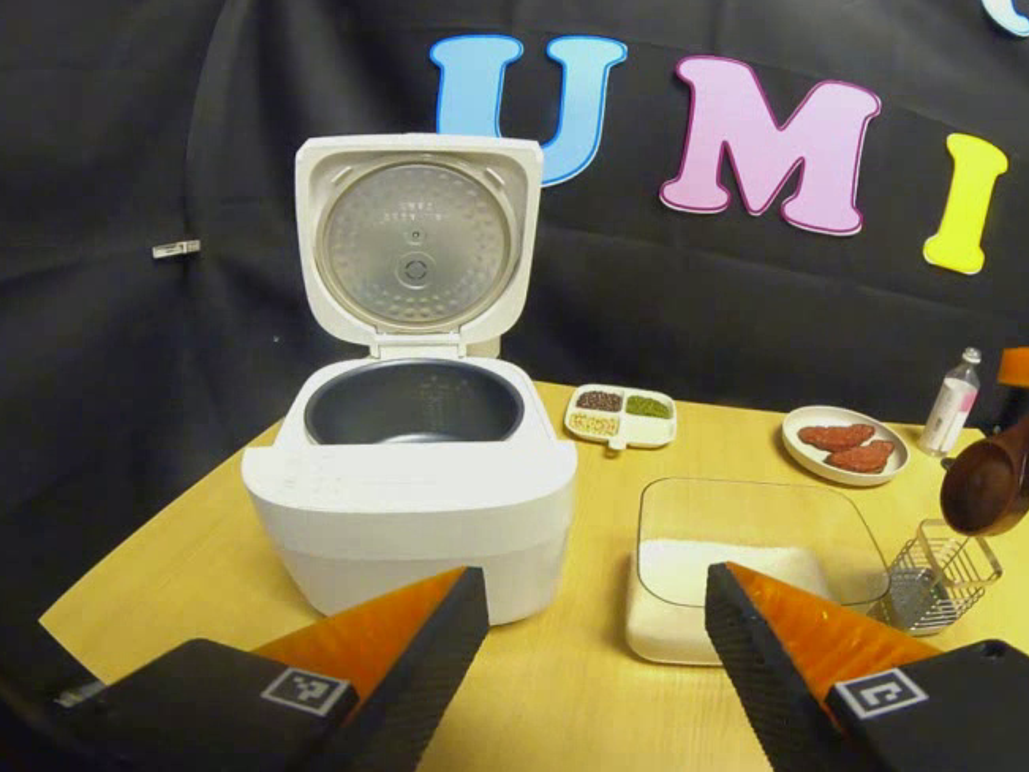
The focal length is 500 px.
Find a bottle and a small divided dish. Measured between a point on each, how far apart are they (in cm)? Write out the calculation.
Bottle: at (952, 399), depth ~ 61.6 cm
Small divided dish: at (620, 415), depth ~ 71.5 cm
Difference in the image plane ~ 50.3 cm
Depth difference = 71.5 - 61.6 = 9.9 cm
Straight-line distance = sqrt(difference in the image plane**2 + depth difference**2) = sqrt(50.3**2 + 9.9**2) = 51.3 cm
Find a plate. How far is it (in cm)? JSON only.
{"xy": [841, 446], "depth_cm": 65.5}
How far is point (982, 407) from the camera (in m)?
0.796
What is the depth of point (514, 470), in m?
0.296
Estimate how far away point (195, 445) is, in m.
0.777
